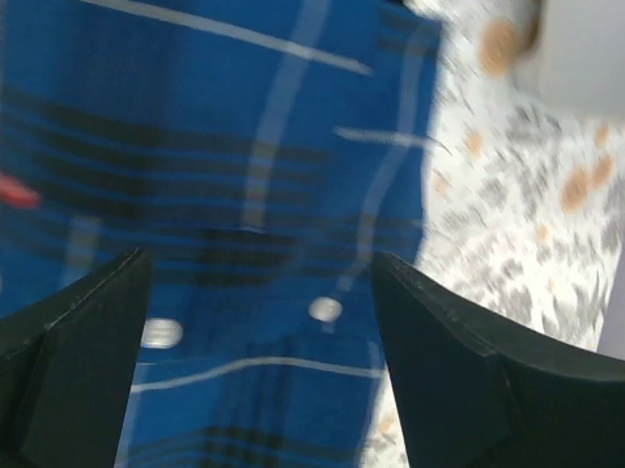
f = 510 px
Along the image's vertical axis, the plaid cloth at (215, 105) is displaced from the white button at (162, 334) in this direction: up.
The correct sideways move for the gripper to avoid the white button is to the right.
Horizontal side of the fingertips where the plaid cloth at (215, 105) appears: left
